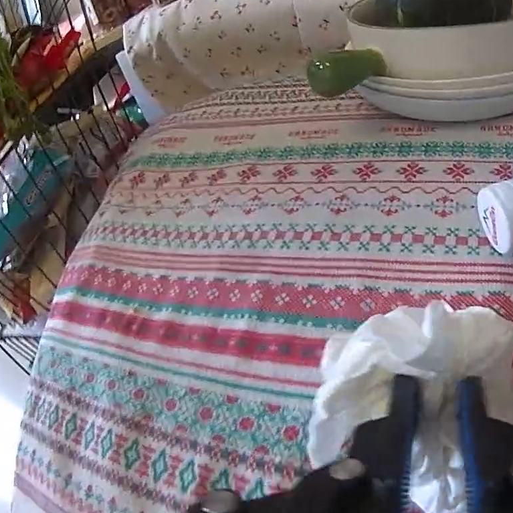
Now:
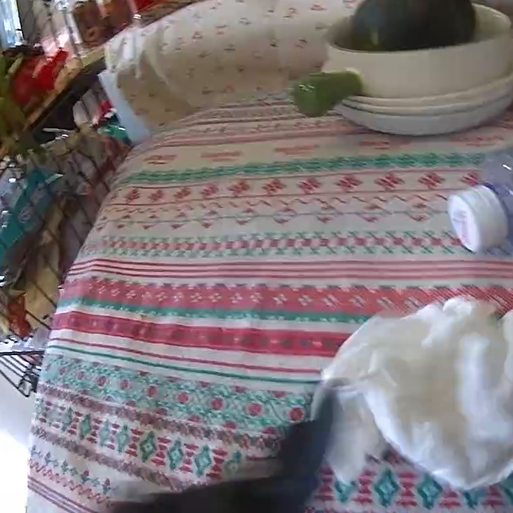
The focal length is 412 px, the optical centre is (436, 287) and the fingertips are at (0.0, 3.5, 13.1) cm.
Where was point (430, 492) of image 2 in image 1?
out of view
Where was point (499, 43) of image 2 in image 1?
out of view
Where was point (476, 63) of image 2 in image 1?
[510, 45]
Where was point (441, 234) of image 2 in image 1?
[467, 232]
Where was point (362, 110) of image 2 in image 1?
[384, 92]
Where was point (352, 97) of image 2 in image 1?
[374, 77]
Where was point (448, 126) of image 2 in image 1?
[478, 113]
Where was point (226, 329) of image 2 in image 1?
[221, 330]
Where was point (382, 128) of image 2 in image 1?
[407, 113]
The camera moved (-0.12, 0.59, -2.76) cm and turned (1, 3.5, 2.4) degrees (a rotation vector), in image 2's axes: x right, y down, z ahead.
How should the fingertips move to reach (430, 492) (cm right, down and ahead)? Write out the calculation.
Match in image 1: out of view, so can't triangulate
Estimated depth ≈ 15.3 cm
Right of the camera ≈ -0.3 cm
Down from the camera ≈ 8.4 cm
From the fingertips = (right, down, depth) - fingertips = (-0.3, 8.4, 15.3) - (0.0, 3.5, 13.1) = (-0.3, 4.9, 2.2) cm
Between the fingers? no
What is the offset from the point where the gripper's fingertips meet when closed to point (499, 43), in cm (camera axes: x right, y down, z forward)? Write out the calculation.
Match in image 1: out of view, so can't triangulate
Estimated depth ≈ 25.6 cm
Right of the camera ≈ 4.5 cm
Down from the camera ≈ -17.5 cm
From the fingertips = (right, down, depth) - fingertips = (4.5, -17.5, 25.6) - (0.0, 3.5, 13.1) = (4.5, -21.0, 12.5) cm
Between the fingers? no
